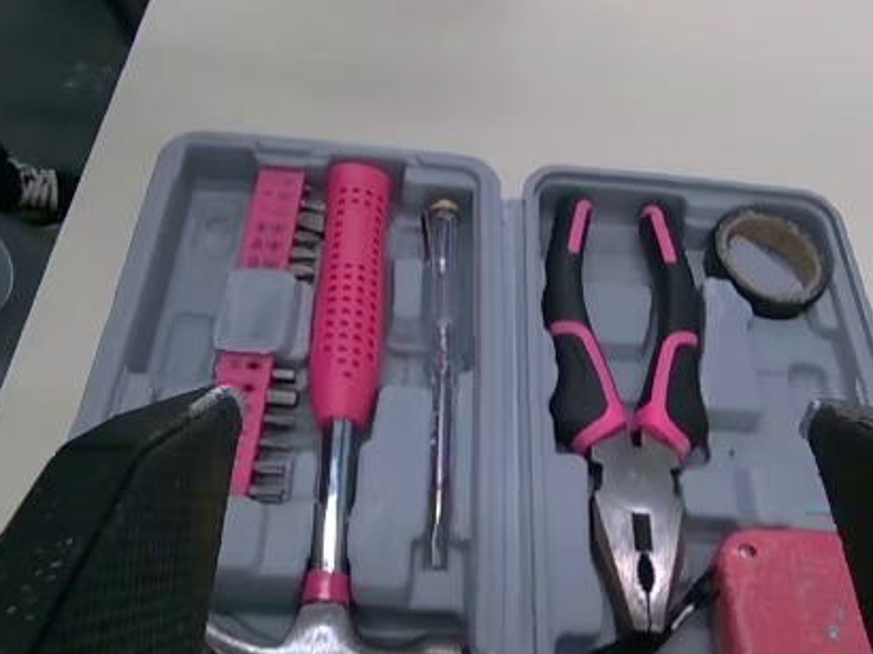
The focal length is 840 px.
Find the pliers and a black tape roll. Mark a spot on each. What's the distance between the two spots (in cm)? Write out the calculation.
Pliers: pixel (637, 450), depth ≈ 25.2 cm
Black tape roll: pixel (769, 231), depth ≈ 31.0 cm
Difference in the image plane ≈ 9.7 cm
Depth difference = 31.0 − 25.2 = 5.8 cm
Total distance = √(difference in the image plane² + depth difference²) = √(9.7² + 5.8²) = 11.3 cm
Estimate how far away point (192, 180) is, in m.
0.30
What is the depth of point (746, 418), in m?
0.26
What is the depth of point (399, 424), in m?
0.25
